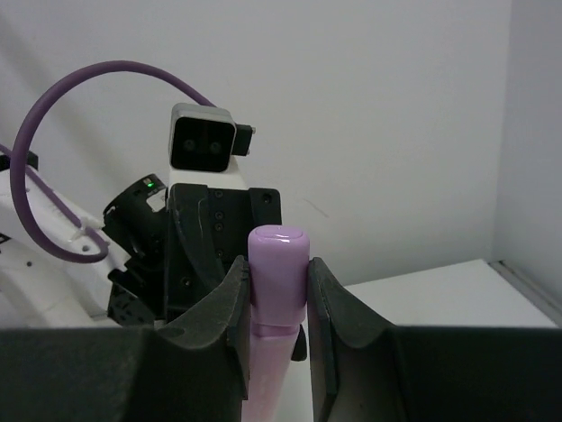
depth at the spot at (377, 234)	87 cm
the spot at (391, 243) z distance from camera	88 cm
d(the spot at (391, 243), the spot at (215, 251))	73 cm
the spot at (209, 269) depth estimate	20 cm
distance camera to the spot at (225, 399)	7 cm
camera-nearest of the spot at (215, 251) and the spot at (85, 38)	the spot at (215, 251)
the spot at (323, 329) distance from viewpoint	9 cm
